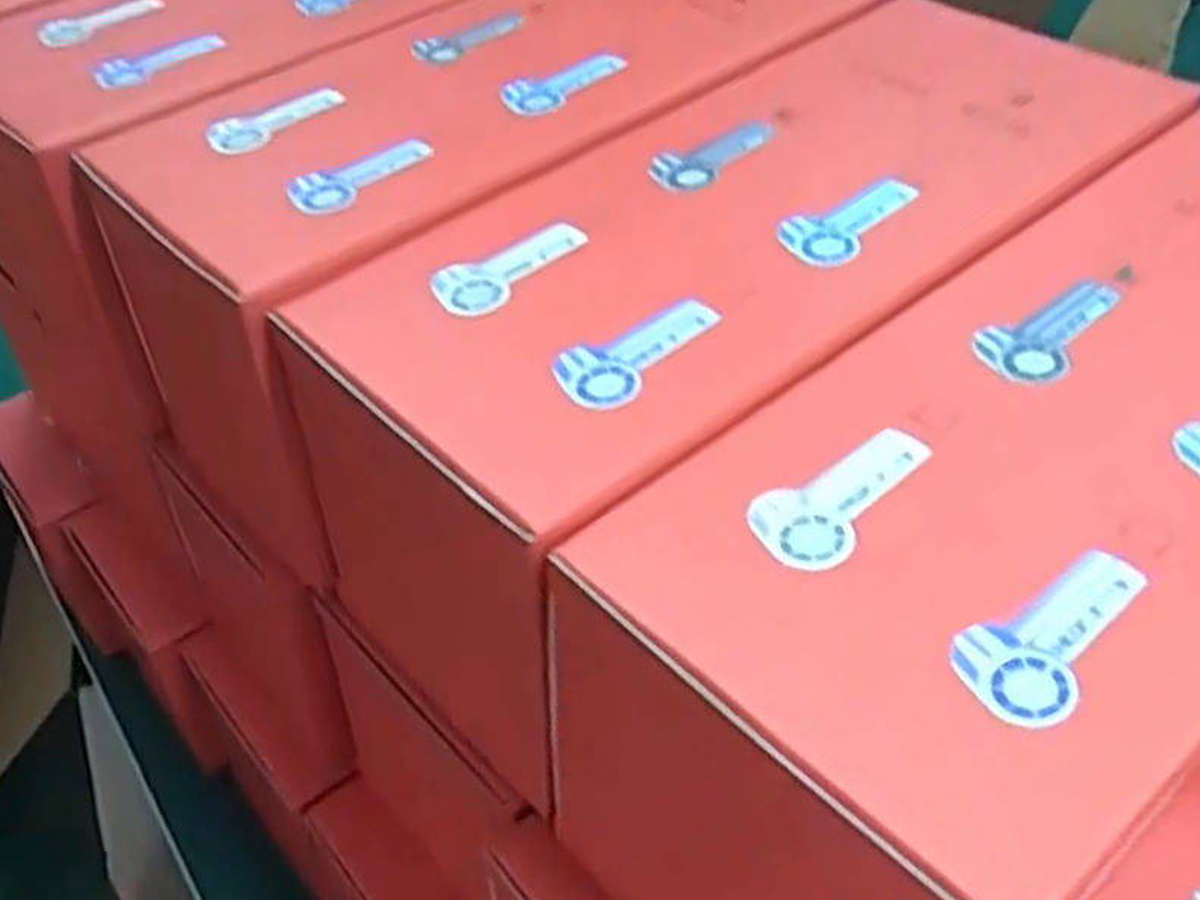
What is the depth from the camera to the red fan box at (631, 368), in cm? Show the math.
Edge pixels: (1123, 60), (473, 757)
True size across the line of sight ~ 20.6 cm
Size in the image = sqrt((1123 - 473)**2 + (757 - 60)**2) = 953 px
Focal length ~ 1080 px
Distance = focal length * true size / size in the image = 1080 * 20.6 / 953 = 23.3 cm
